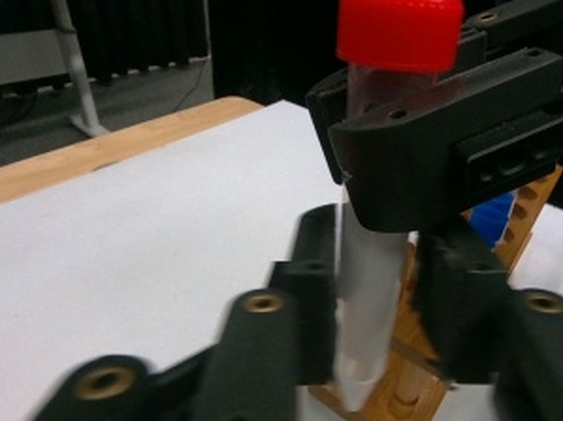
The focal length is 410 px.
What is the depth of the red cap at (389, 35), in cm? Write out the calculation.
Actual span ≈ 2.0 cm
Opposite edges: (339, 35), (458, 35)
Span in the image = 458 - 339 = 119 px
Depth = focal length · actual span / span in the image = 410 · 2.0 / 119 = 6.9 cm
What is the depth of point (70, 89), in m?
1.95
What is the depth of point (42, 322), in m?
0.25
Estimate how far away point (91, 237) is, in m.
0.32
